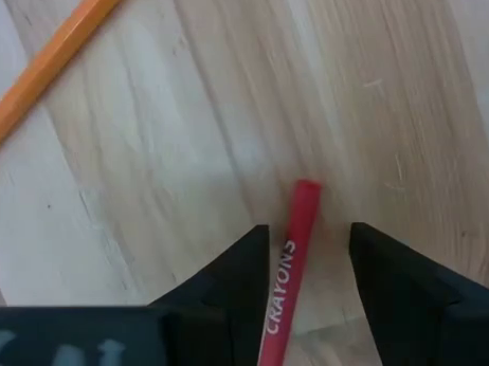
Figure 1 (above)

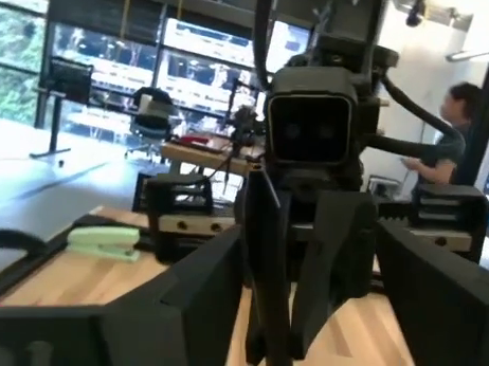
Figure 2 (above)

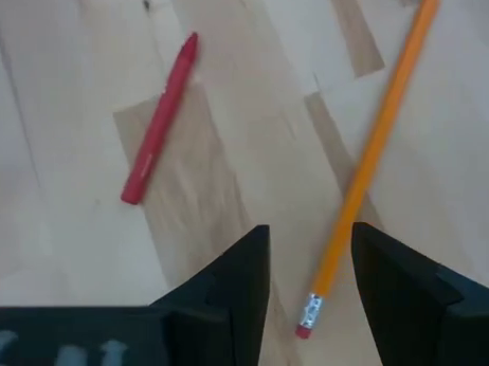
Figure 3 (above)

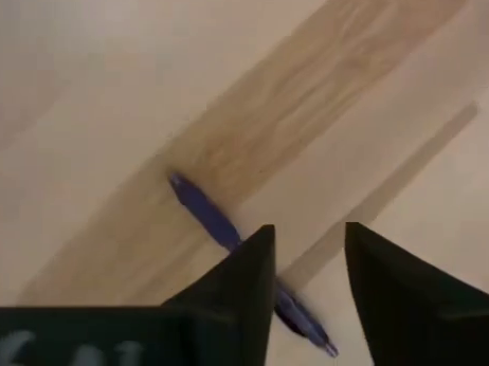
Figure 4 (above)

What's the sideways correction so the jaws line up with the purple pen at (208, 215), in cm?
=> 4.3 cm to the left.
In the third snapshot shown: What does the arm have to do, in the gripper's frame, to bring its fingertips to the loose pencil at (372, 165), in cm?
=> 3.1 cm to the right, 0.9 cm up, 4.8 cm forward.
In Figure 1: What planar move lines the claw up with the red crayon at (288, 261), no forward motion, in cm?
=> 0.7 cm to the left, 0.5 cm down.
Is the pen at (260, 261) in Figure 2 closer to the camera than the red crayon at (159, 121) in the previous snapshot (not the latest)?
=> Yep.
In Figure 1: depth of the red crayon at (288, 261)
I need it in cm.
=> 10.6 cm.
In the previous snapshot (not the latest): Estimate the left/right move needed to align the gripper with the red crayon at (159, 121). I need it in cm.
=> 6.4 cm to the left.
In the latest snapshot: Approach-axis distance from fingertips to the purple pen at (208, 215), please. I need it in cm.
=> 5.1 cm.
